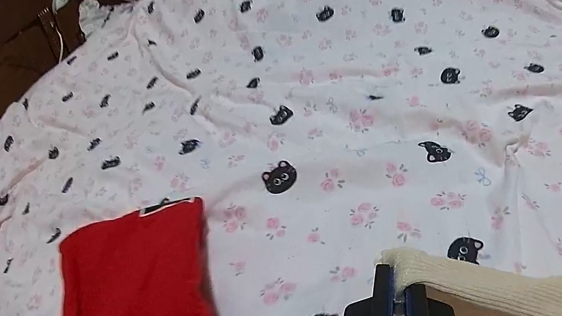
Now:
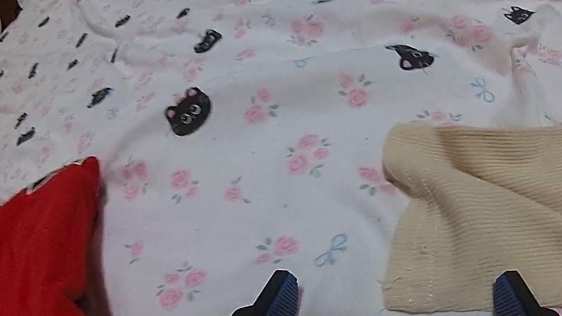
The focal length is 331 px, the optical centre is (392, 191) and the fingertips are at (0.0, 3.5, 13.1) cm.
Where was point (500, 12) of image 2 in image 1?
[505, 110]
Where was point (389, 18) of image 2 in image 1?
[422, 118]
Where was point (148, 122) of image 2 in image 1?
[247, 180]
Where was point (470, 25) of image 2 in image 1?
[478, 128]
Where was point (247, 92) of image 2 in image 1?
[322, 169]
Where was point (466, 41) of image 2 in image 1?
[475, 139]
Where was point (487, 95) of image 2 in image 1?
[485, 181]
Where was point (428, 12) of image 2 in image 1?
[449, 115]
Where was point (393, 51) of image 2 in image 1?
[423, 147]
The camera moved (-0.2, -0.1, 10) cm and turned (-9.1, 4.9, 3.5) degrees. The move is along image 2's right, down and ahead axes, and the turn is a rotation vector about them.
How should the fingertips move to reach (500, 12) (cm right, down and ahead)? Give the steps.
Match in image 1: (505, 110)
Lens distortion: too large to triangulate
Estimated depth ~ 23.7 cm
Right of the camera ~ 9.0 cm
Down from the camera ~ -15.0 cm
Offset = (right, down, depth) - fingertips = (9.0, -15.0, 23.7) - (0.0, 3.5, 13.1) = (9.0, -18.5, 10.6) cm
If I closed now, would that point be between the fingertips? no
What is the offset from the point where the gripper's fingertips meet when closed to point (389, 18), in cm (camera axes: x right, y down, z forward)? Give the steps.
Match in image 1: (422, 118)
Lens distortion: too large to triangulate
Estimated depth ~ 22.3 cm
Right of the camera ~ -0.2 cm
Down from the camera ~ -12.9 cm
Offset = (right, down, depth) - fingertips = (-0.2, -12.9, 22.3) - (0.0, 3.5, 13.1) = (-0.2, -16.4, 9.2) cm
If I closed now, would that point be between the fingertips? no
